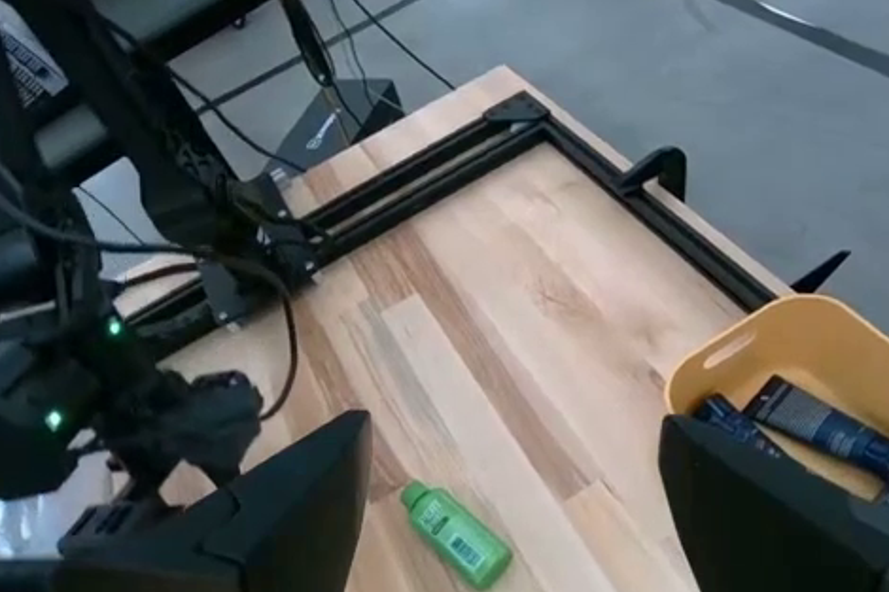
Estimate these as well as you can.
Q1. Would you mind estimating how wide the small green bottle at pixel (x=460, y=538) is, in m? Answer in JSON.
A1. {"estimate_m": 0.04}

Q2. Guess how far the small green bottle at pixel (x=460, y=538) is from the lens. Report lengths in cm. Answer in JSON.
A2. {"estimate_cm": 46}

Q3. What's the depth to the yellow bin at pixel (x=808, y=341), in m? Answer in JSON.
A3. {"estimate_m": 0.46}

